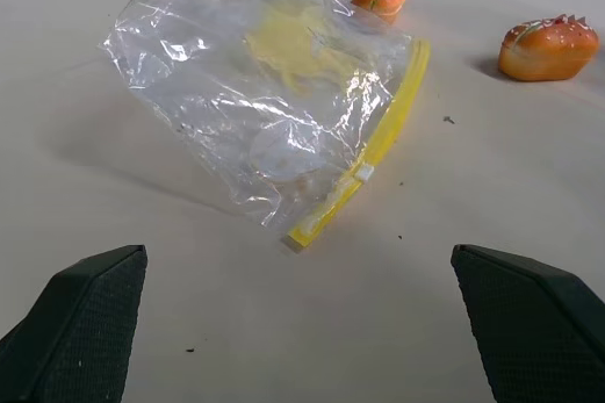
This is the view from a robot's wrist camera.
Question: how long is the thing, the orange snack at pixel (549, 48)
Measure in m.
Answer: A ruler laid along the orange snack at pixel (549, 48) would read about 0.07 m.

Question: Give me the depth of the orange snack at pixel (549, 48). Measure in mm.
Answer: The estimated depth of the orange snack at pixel (549, 48) from the camera is 317 mm.

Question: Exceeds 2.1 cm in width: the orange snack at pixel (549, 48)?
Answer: Yes

